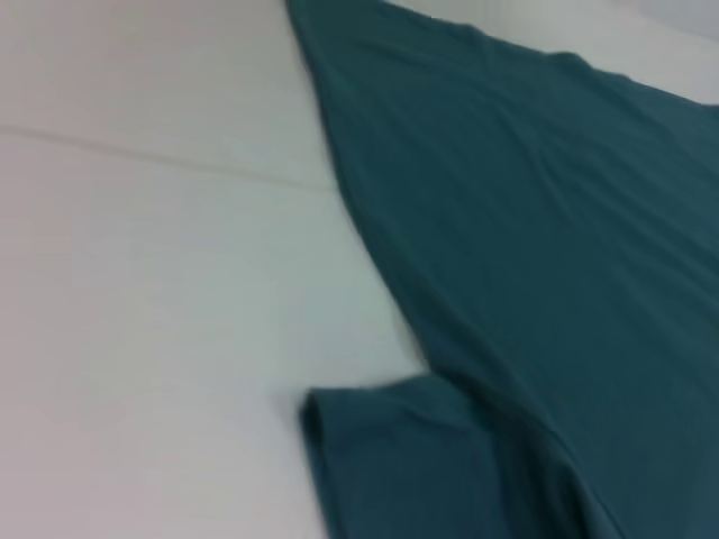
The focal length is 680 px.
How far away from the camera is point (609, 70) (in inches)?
28.87

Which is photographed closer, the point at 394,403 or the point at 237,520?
the point at 237,520

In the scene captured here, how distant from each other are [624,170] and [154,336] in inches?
16.22

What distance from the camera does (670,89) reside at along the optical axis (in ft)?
2.496

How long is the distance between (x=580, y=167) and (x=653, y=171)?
89 millimetres

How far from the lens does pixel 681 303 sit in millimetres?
412

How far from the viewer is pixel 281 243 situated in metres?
0.324

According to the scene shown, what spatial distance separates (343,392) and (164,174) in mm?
146

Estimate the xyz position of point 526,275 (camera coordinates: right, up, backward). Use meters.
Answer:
(0.095, -0.001, -0.375)

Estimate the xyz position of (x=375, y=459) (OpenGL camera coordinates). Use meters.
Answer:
(0.008, -0.067, -0.246)

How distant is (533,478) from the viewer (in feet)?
0.834

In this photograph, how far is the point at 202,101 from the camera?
15.29 inches

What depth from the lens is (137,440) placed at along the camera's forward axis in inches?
8.78

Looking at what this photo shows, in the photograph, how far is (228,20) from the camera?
1.562 ft

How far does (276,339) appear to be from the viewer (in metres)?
0.277

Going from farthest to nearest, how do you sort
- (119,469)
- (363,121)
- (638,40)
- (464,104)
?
(638,40), (464,104), (363,121), (119,469)

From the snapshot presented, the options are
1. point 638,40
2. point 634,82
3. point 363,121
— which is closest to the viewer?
point 363,121

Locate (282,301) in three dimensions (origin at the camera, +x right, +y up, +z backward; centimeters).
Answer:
(-3.0, -1.2, -29.4)

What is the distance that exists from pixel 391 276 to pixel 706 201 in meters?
0.346

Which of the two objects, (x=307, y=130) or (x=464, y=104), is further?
(x=464, y=104)

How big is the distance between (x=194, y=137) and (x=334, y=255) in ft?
0.332

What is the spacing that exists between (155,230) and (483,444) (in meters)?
0.164

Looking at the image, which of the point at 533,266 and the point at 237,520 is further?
the point at 533,266
